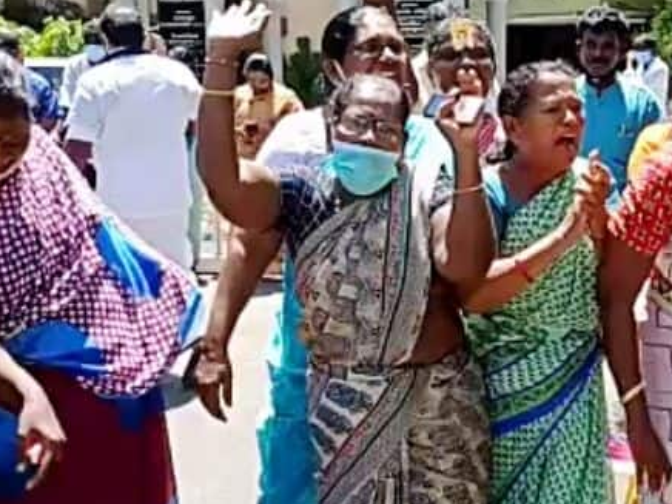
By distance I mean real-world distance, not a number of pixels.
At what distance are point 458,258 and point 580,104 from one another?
0.45m

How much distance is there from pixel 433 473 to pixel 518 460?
215 millimetres

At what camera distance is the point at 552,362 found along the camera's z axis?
277cm

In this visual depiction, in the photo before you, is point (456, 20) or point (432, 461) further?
point (456, 20)

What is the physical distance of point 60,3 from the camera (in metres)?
26.9

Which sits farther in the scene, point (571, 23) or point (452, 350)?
point (571, 23)

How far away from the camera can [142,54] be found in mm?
5933

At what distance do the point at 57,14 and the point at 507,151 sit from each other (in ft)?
81.1

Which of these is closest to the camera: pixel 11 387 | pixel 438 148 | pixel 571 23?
pixel 11 387

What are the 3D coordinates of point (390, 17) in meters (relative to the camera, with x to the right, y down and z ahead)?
(0.14, -0.61, 3.40)

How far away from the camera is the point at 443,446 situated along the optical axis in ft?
8.93

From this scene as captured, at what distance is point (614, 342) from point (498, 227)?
1.15 ft

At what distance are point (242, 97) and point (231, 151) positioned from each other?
506 cm

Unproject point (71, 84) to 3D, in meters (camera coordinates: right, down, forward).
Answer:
(-1.56, -1.00, 7.96)

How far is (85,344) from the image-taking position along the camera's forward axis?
272cm

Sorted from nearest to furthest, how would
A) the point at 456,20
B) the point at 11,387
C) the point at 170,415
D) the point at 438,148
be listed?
the point at 11,387, the point at 438,148, the point at 456,20, the point at 170,415

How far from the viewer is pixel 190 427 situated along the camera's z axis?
217 inches

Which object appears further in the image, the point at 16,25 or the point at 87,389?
the point at 16,25

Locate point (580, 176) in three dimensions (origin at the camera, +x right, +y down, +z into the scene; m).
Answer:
(0.51, -0.16, 2.67)

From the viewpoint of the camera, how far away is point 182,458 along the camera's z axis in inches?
203

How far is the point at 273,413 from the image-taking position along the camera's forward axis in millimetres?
2971

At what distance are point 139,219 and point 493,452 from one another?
3320mm

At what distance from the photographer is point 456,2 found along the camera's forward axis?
1407 centimetres
